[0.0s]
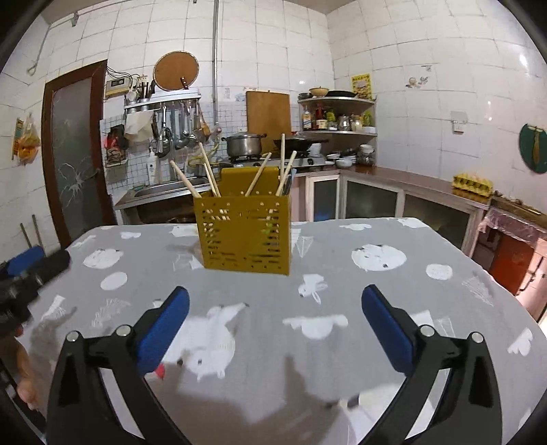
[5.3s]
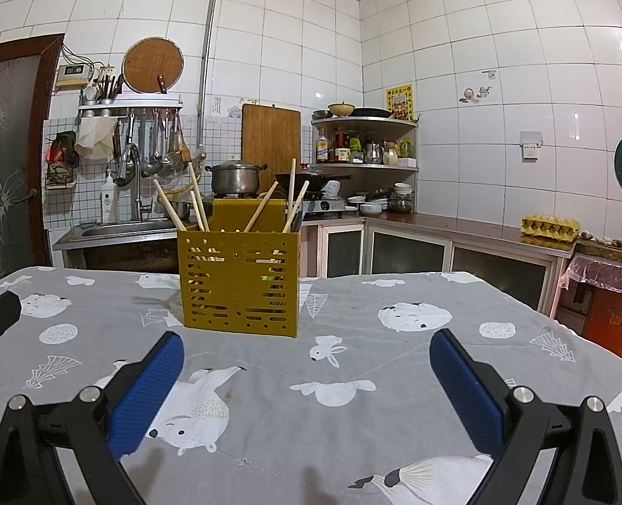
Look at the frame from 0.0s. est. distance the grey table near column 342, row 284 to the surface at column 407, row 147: 176.5 centimeters
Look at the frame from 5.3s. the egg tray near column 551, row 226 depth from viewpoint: 108.5 centimeters
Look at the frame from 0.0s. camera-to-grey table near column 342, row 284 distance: 30.3 centimeters
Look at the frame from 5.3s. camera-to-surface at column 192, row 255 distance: 35.5 centimeters
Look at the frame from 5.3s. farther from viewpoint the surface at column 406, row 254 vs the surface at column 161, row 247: The surface at column 406, row 254
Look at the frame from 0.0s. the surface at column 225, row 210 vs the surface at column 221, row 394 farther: The surface at column 225, row 210
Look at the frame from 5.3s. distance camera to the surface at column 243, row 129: 173.7 centimeters
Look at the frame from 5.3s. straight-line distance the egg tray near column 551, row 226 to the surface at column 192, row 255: 148.3 centimeters
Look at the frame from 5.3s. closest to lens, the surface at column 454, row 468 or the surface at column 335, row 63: The surface at column 454, row 468
